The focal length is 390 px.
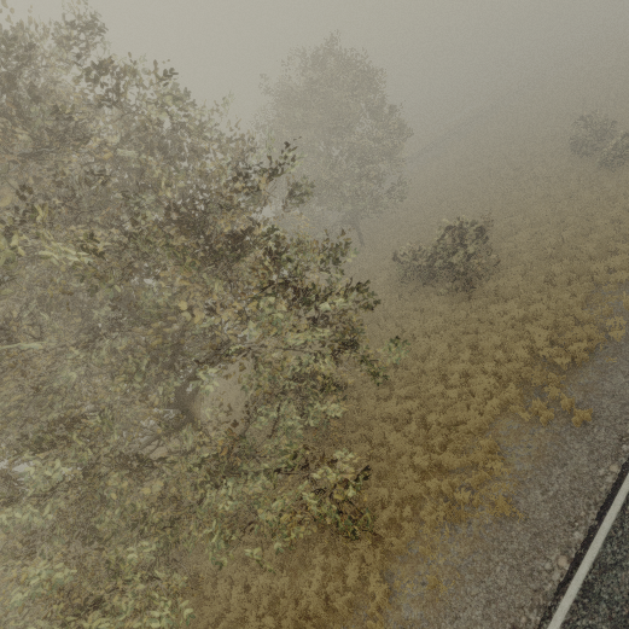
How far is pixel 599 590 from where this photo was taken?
885 cm

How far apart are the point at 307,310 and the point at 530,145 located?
3398 centimetres

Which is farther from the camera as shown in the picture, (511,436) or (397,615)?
(511,436)

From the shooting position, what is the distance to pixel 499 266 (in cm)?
2026

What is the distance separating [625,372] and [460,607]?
8.87 meters

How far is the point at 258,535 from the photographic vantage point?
1370 centimetres

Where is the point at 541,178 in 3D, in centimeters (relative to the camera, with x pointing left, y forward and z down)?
(-1610, 2691, -977)

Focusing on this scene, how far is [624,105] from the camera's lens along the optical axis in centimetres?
3182

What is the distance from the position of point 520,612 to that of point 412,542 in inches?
113

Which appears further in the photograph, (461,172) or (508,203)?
(461,172)

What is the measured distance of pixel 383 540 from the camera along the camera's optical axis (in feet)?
38.5

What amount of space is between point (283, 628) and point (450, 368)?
32.8 feet

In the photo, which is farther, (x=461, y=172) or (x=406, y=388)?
(x=461, y=172)

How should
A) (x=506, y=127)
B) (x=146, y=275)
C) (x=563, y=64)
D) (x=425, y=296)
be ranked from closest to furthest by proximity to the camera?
1. (x=146, y=275)
2. (x=425, y=296)
3. (x=506, y=127)
4. (x=563, y=64)

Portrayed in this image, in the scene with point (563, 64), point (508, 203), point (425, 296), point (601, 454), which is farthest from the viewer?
point (563, 64)

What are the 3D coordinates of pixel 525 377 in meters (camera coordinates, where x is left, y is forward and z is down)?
(-7.58, 14.16, 2.19)

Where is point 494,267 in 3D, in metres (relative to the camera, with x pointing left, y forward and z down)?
(-9.14, 19.59, -2.47)

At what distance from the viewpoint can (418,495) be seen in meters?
12.5

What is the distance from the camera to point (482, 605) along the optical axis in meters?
9.63

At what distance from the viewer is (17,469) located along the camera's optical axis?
24413mm
